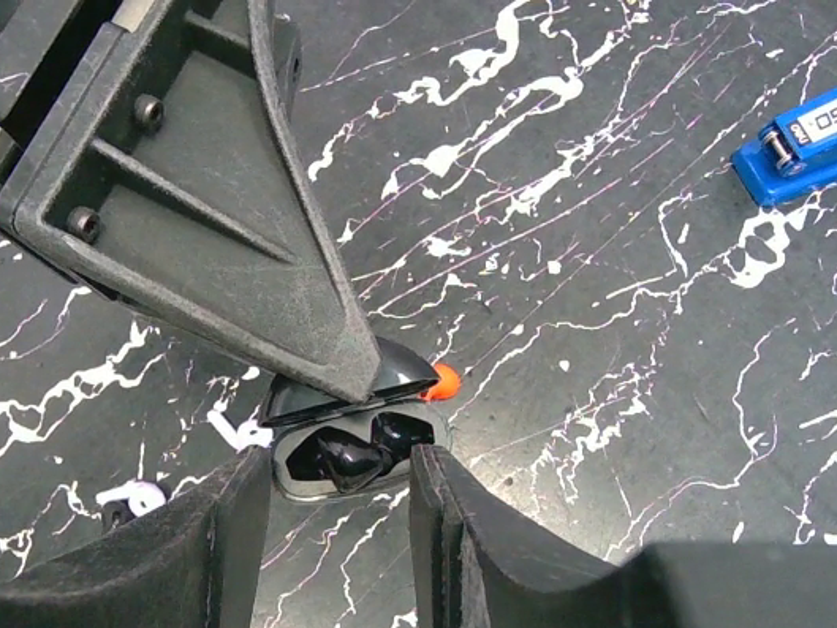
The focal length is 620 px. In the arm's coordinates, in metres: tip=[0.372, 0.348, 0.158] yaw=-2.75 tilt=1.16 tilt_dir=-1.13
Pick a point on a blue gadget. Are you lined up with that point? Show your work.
Blue gadget: at (820, 143)
Spot straight below the gripper: (343, 460)
Gap right in the picture: about 0.195 m
Gap up in the picture: about 0.147 m
Picture right, in the arm's axes = (cos(yaw), sin(yaw)) = (cos(-2.75), sin(-2.75)) = (-0.924, -0.382)
Picture up, in the arm's axes = (-sin(yaw), cos(yaw)) = (0.382, -0.924)
Move = gap right * picture right + gap up * picture up = 0.195 * (-0.924, -0.382) + 0.147 * (0.382, -0.924) = (-0.124, -0.210) m
New position = tip + move = (0.372, 0.348) + (-0.124, -0.210) = (0.248, 0.138) m
Length of the move = sqrt((-0.124)^2 + (-0.210)^2) = 0.244 m
Lined up (within 0.02 m)? 0.244 >= 0.02, so no
